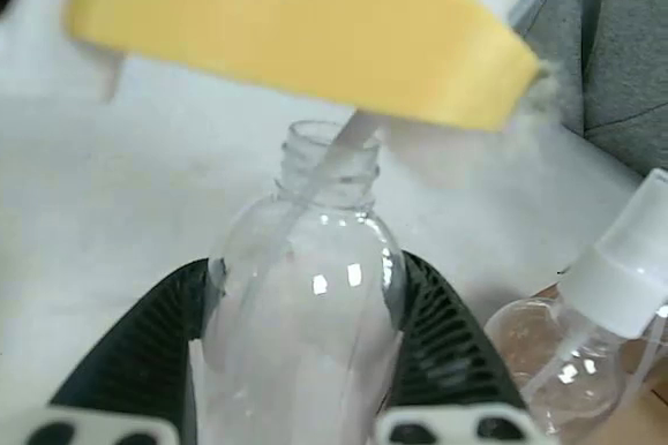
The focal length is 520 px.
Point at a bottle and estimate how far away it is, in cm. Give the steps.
Pixel: (300, 364)
Endpoints: (206, 288), (403, 305)
Span in the image = √((403 − 206)² + (305 − 288)²) = 198 px
Real span ≈ 4.5 cm
Depth = focal length × real span ÷ span in the image = 520 × 4.5 ÷ 198 = 11.8 cm
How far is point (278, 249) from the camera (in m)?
0.109
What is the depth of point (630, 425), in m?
0.249
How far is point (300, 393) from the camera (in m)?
0.119
